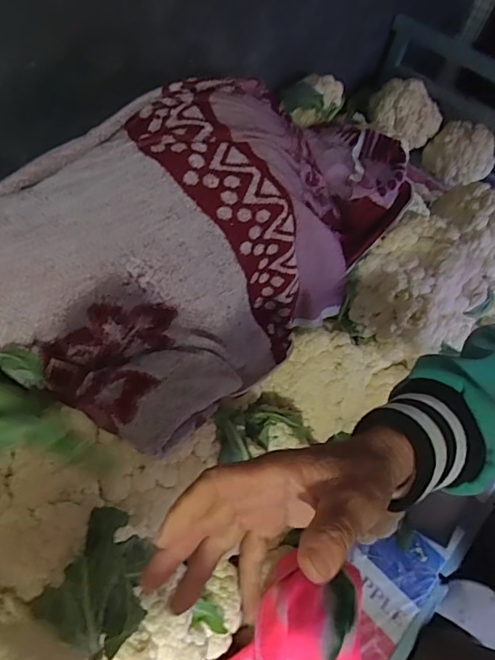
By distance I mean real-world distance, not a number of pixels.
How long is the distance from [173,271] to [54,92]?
28.7cm

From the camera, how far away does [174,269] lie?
1.584 feet

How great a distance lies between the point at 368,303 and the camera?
703 mm

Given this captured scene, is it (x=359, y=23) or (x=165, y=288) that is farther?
(x=359, y=23)

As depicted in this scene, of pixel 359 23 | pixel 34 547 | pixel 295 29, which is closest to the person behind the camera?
pixel 34 547

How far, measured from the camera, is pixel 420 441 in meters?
0.313

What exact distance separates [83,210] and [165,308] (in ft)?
0.414

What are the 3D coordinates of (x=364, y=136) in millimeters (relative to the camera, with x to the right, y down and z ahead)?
(172, -287, 712)

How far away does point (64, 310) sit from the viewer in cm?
42.2

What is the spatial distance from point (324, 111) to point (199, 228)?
0.624 meters

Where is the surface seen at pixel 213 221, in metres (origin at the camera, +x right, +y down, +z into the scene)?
(-0.036, -0.112, 0.489)

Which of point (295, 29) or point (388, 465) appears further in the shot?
point (295, 29)

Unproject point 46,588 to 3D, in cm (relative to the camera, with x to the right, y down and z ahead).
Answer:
(-14.4, 18.4, 33.1)

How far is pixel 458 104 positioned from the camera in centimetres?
133.1

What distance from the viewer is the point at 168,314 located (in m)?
0.499

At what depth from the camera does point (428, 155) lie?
1.185 m

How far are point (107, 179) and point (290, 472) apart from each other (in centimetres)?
33.9

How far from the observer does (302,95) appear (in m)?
0.984

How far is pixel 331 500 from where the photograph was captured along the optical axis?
0.247 metres

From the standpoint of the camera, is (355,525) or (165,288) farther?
(165,288)

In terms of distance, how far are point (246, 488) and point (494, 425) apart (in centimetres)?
17.2

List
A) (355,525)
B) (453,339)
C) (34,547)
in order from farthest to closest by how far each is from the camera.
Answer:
(453,339) → (34,547) → (355,525)

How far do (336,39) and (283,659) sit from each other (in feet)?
3.855
